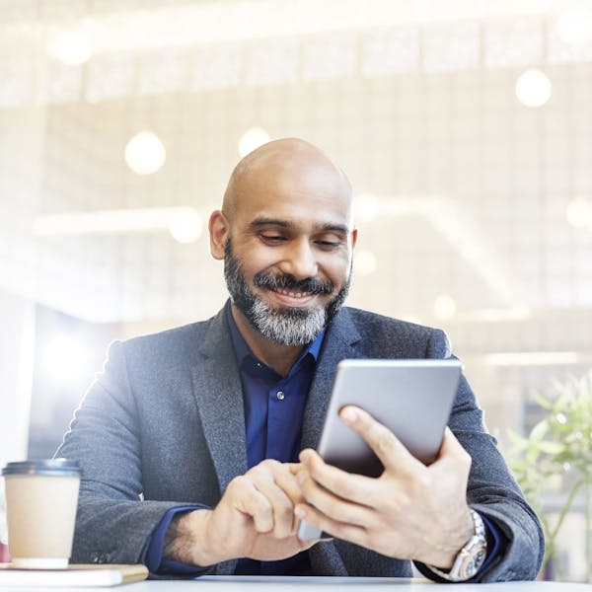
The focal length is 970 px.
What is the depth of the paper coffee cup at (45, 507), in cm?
88.1
